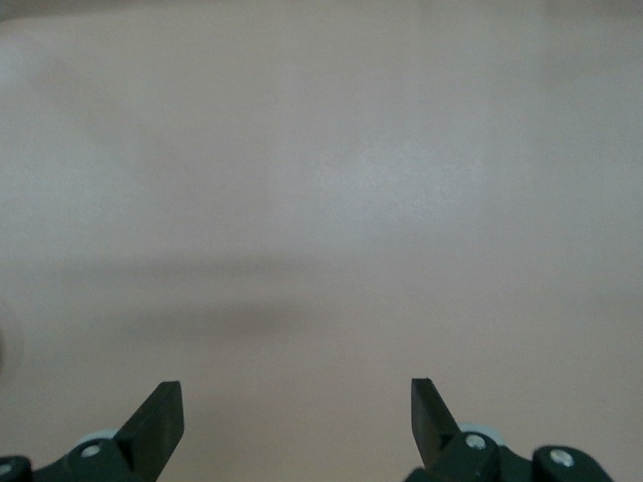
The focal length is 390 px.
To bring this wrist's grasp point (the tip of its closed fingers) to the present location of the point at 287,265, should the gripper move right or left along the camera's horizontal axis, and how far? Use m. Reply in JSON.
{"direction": "left", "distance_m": 0.046}

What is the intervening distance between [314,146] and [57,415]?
0.607 metres

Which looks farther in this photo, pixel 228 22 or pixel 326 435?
pixel 326 435

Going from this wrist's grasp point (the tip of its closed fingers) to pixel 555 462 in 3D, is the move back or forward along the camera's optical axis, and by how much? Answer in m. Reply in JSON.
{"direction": "back", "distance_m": 0.070}

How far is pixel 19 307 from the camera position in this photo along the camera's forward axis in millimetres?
620

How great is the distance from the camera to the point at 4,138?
0.604 metres

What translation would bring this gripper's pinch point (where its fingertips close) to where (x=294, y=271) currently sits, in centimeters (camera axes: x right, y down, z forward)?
(-3.5, -1.4, 44.9)

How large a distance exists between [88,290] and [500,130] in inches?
27.33

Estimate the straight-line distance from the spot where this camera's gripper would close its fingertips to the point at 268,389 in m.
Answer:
0.502

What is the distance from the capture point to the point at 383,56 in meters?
0.585

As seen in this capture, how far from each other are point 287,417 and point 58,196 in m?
0.508

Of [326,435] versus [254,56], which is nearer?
[254,56]

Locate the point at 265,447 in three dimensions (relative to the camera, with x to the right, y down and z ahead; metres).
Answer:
(-0.096, 0.336, 0.633)

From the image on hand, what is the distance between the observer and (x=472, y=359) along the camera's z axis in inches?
24.38

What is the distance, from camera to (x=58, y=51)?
0.591m

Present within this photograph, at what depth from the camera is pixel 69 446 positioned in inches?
25.02

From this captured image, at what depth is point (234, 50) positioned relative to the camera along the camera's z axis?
1.929ft

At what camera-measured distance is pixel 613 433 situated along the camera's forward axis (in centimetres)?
62.5

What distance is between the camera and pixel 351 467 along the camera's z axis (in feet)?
2.082

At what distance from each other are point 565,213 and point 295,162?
426 millimetres

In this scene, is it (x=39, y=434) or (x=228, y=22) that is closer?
(x=228, y=22)

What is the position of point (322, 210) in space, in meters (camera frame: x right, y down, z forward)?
(-0.003, -0.050, 0.606)

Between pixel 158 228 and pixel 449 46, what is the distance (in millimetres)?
528

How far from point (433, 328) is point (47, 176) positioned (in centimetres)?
65.6

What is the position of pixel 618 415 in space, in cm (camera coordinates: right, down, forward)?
(47.5, 27.9, 62.2)
